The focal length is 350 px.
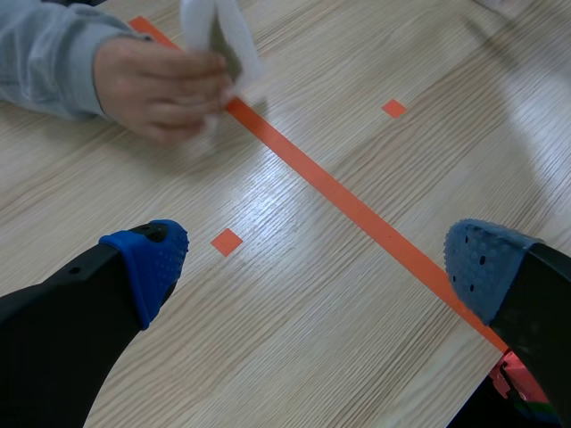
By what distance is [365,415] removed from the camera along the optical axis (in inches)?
9.40

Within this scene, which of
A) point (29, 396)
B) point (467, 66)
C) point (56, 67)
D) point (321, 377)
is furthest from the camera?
point (467, 66)

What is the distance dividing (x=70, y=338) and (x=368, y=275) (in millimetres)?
239

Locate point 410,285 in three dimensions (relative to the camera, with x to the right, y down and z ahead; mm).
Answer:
(96, 51, 276)

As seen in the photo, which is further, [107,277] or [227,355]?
[227,355]

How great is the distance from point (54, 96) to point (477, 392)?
1.403 ft

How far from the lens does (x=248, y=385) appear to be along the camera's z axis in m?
0.250

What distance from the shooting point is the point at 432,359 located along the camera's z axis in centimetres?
25.2

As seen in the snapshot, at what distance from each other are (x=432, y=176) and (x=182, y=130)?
23.1 centimetres

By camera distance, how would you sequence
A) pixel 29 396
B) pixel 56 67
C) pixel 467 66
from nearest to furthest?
pixel 29 396 < pixel 56 67 < pixel 467 66

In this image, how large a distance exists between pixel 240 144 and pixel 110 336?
0.282 m

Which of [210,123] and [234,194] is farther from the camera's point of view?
[210,123]

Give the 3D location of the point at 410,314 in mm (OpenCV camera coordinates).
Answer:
(93, 71, 266)

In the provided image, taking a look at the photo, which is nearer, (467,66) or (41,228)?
(41,228)

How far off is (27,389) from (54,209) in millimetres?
313

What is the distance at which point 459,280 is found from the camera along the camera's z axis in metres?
0.104

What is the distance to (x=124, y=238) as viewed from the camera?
0.088m

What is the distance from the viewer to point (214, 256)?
0.964ft

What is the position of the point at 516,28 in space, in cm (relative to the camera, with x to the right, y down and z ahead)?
(26.3, -22.2, 40.1)

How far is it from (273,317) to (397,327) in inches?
3.69

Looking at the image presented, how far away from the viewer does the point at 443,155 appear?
0.329 metres

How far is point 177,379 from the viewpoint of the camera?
254 mm

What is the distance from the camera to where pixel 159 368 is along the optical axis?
257mm
